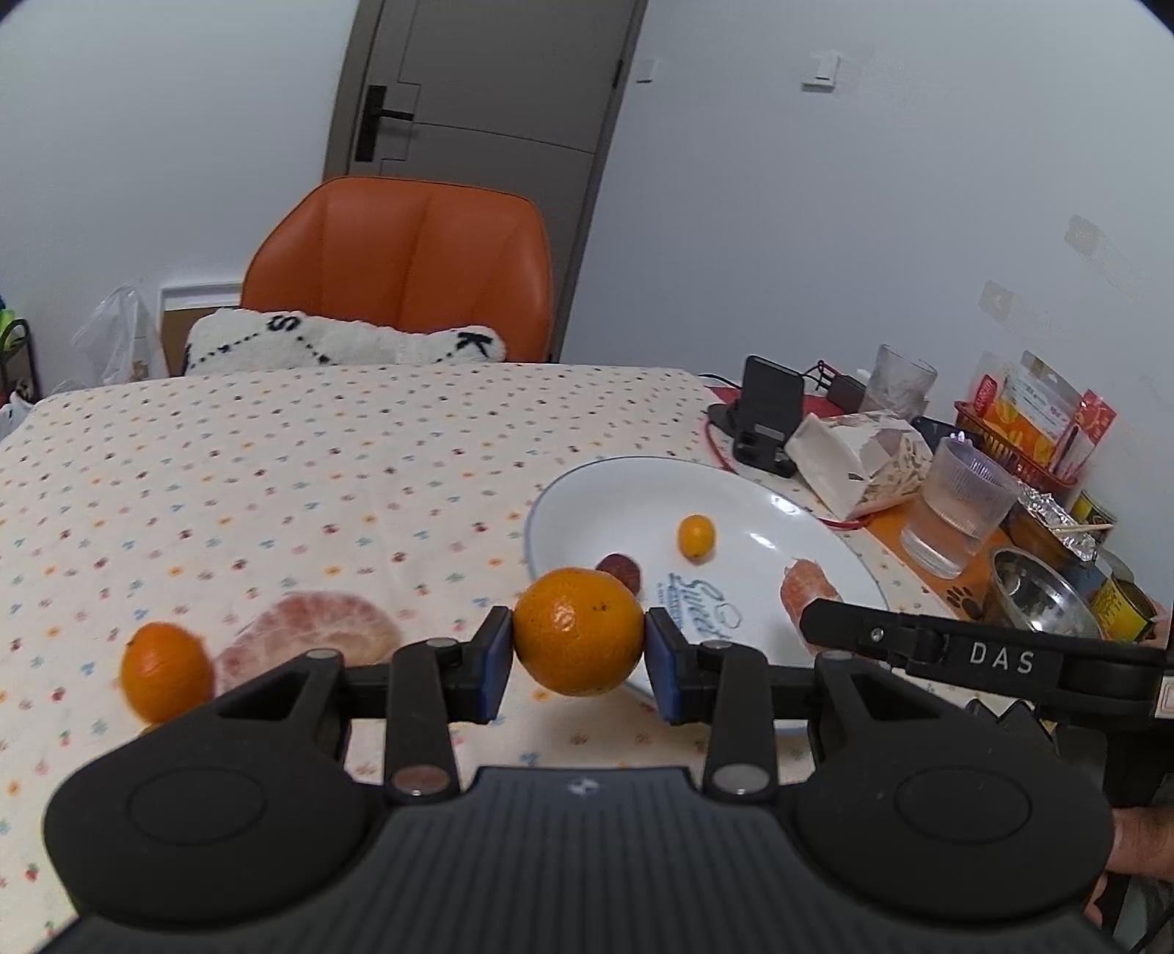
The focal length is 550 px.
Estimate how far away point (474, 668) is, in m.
0.109
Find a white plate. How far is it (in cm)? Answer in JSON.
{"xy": [621, 505], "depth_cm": 33.4}
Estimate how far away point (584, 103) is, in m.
1.457
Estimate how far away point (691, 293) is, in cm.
133.8
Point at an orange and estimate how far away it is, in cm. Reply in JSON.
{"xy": [577, 621], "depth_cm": 14.0}
